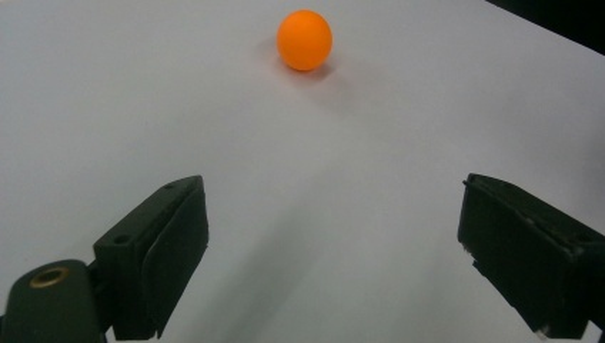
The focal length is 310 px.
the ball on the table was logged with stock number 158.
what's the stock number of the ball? 158
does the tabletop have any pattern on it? no, it's a plain surface with just some soft shadows and reflections.
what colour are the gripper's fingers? black
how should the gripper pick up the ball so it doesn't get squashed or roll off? close gently around its middle
What's the spatial distance between point x=290, y=73 and the loose ball at x=304, y=40? Use a full sentence. The segment joining point x=290, y=73 and the loose ball at x=304, y=40 has a length of 3 cm.
